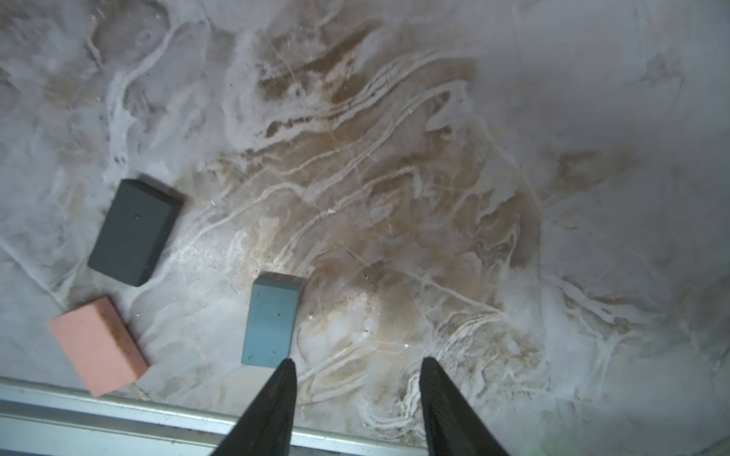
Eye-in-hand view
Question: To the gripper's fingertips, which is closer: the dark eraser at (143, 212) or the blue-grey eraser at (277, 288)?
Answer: The blue-grey eraser

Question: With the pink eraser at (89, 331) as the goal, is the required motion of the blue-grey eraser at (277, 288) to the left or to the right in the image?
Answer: Left

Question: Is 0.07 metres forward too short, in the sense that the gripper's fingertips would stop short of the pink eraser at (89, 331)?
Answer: No

